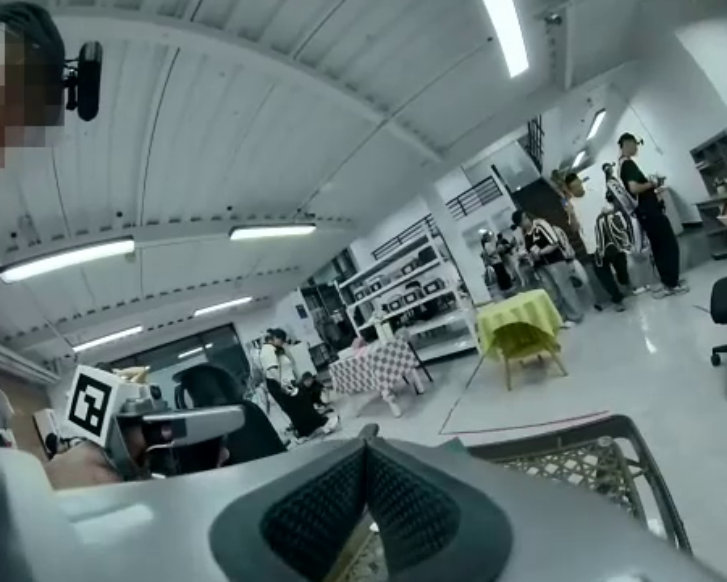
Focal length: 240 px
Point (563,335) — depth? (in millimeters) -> ~2232 millimeters
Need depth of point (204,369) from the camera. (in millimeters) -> ~645 millimeters
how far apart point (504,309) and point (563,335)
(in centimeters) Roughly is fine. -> ~132 centimeters
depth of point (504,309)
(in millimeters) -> ~1677 millimeters
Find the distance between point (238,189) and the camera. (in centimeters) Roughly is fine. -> ~235 centimeters
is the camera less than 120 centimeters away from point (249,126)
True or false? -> false
